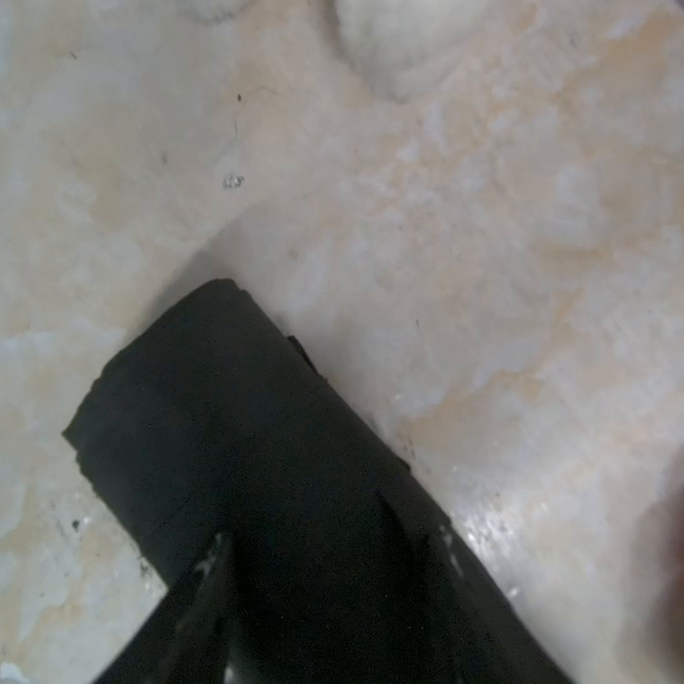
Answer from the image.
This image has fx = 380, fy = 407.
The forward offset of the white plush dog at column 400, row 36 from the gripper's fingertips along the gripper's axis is 82 mm.
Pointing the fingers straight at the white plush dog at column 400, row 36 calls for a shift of 24 mm to the right and 112 mm up.
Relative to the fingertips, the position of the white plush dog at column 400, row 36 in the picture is higher.
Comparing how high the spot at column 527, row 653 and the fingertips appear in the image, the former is lower.
